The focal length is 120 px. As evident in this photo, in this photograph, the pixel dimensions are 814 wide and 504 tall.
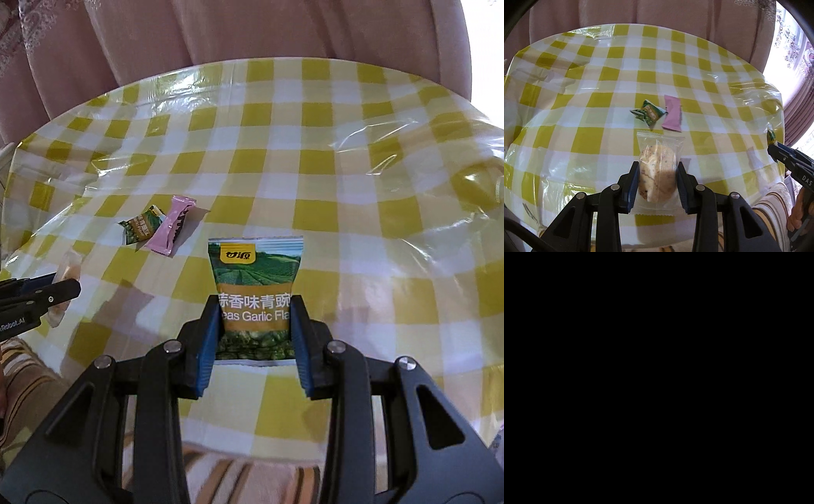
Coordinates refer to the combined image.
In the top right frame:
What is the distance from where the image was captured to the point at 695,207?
0.063 meters

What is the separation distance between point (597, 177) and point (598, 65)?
1.039ft

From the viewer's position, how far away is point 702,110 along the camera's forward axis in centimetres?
28.8

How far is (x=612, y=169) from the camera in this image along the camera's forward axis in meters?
0.163

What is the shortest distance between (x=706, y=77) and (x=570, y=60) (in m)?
0.450

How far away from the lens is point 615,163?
0.170 meters

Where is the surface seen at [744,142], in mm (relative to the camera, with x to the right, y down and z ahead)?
(227, 26, 252)

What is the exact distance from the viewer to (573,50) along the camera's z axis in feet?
0.769

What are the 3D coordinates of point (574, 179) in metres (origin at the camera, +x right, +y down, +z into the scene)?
(-0.123, 0.071, 0.138)

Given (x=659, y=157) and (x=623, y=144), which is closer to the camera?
(x=659, y=157)

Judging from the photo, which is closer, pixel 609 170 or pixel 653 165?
pixel 653 165

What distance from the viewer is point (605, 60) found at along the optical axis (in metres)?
0.301

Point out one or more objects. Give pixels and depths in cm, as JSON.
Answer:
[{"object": "green packet", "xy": [649, 114], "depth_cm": 22.9}, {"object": "pink wrapper", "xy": [673, 114], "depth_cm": 25.0}]

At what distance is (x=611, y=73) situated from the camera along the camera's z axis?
0.975 ft

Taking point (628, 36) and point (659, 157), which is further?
point (628, 36)

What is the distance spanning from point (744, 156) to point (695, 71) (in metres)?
0.315

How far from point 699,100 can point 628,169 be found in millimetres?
256

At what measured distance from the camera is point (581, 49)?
0.262 meters
